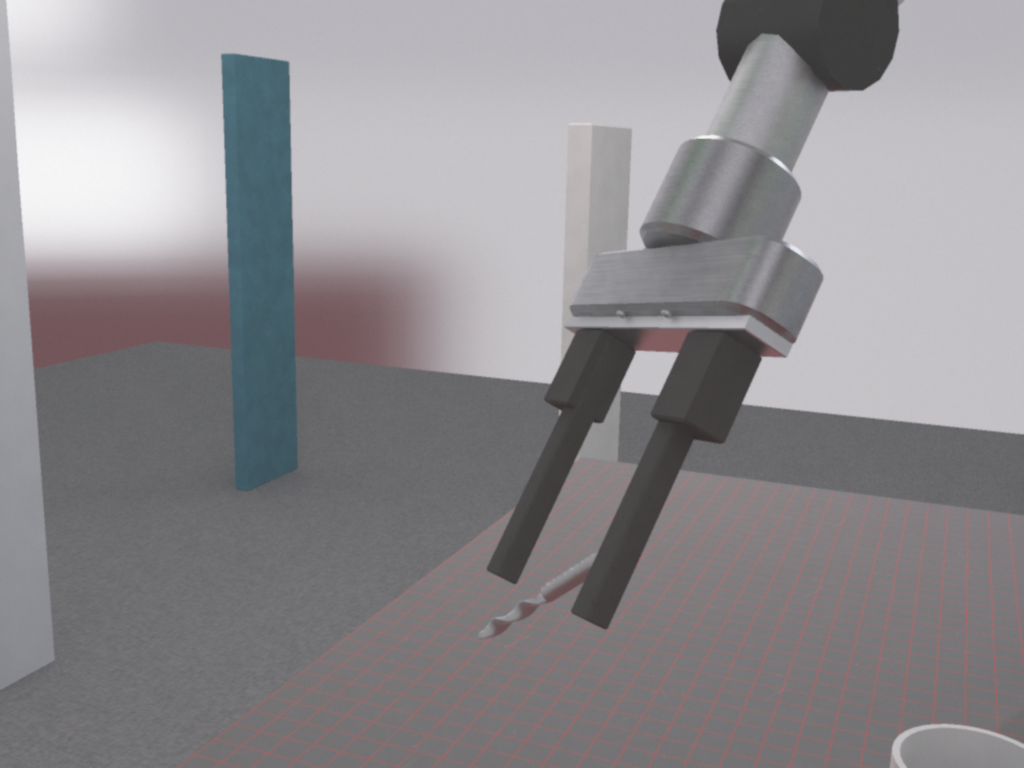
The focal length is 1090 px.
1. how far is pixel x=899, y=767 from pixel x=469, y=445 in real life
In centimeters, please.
389
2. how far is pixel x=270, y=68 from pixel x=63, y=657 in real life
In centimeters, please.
200
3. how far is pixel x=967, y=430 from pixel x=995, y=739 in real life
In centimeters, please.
462
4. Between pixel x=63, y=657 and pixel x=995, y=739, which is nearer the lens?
pixel x=995, y=739
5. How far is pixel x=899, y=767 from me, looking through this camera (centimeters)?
46
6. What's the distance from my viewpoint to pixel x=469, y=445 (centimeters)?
433
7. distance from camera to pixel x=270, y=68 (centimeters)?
357
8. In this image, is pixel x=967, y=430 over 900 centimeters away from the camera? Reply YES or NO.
NO
